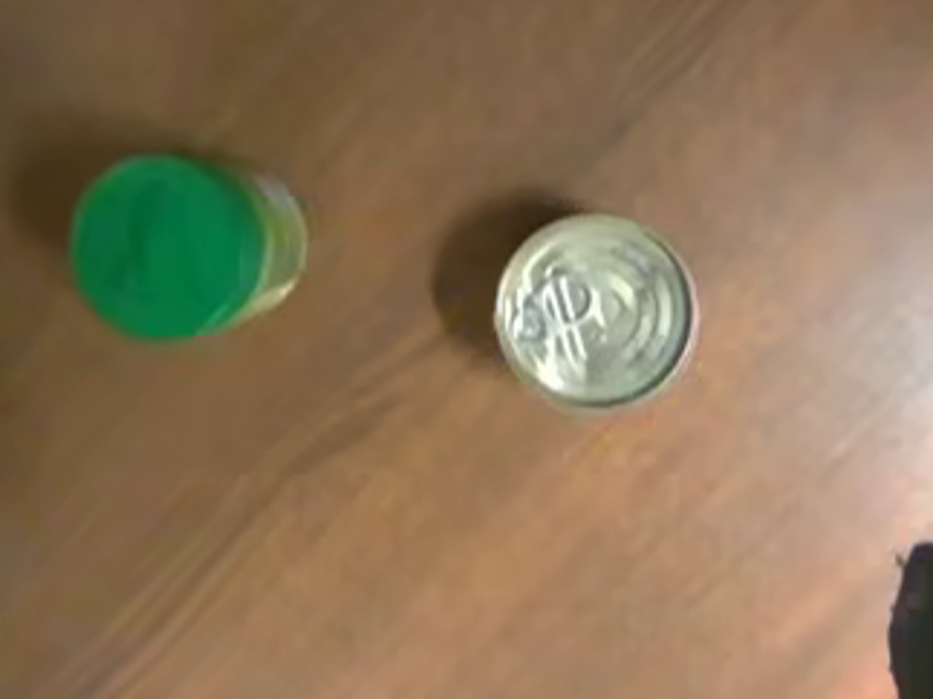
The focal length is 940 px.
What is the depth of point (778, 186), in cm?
37.7
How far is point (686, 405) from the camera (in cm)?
38.7
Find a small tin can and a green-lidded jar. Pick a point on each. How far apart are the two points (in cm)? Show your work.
Small tin can: at (593, 298), depth ≈ 36.1 cm
Green-lidded jar: at (189, 235), depth ≈ 32.8 cm
Gap across the image ≈ 14.9 cm
Depth gap = 36.1 - 32.8 = 3.3 cm
Total distance = √(gap across the image² + depth gap²) = √(14.9² + 3.3²) = 15.3 cm
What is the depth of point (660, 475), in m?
0.390
